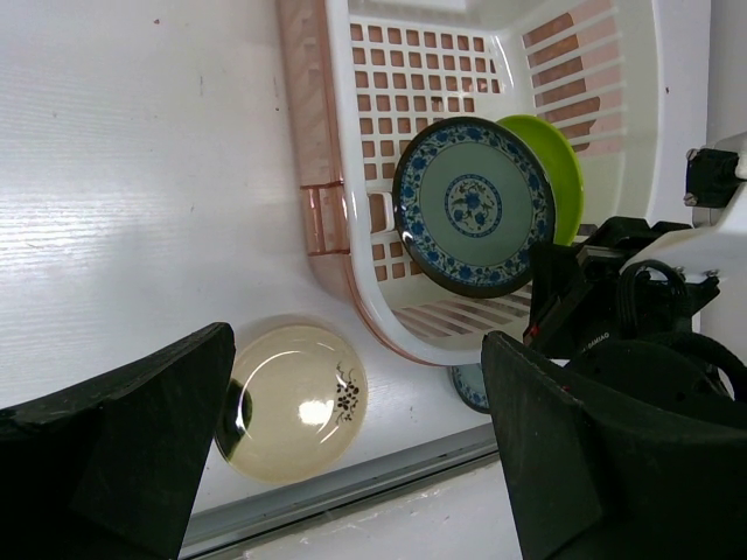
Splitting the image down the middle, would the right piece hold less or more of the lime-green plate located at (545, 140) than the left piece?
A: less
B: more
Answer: B
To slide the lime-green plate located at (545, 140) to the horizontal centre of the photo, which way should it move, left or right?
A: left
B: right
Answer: A
